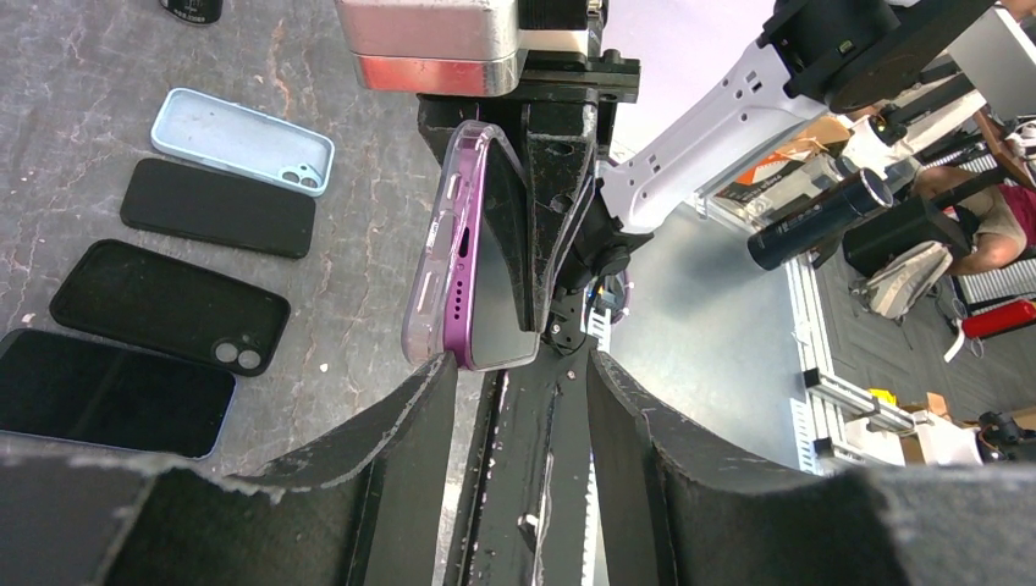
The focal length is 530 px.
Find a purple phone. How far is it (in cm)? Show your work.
Position in the image: (462, 320)
Edge pixels: (466, 368), (497, 127)
Apparent size = √((497 − 466)² + (368 − 127)²) = 243 px
Actual size ≈ 7.2 cm
Distance from the camera = focal length × actual size ÷ apparent size = 530 × 7.2 ÷ 243 = 15.7 cm
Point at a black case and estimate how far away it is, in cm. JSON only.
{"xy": [138, 298], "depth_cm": 40.8}
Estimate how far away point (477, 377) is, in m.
0.537
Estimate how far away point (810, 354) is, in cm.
86.1
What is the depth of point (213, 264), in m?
0.451
